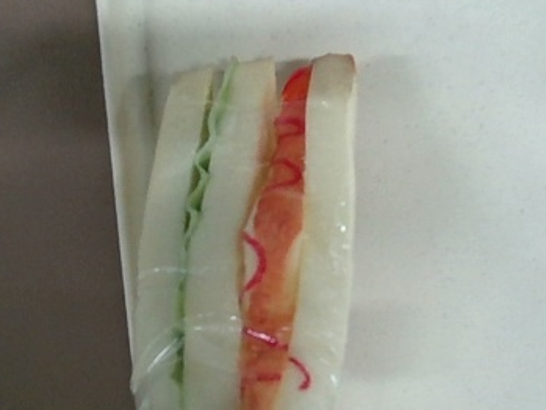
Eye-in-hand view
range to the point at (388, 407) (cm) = 22.3
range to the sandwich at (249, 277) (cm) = 12.7
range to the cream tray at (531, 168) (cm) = 19.1
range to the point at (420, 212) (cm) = 19.7
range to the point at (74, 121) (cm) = 19.5
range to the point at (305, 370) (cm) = 12.0
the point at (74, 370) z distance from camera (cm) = 22.7
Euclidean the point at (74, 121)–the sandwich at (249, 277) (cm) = 9.9
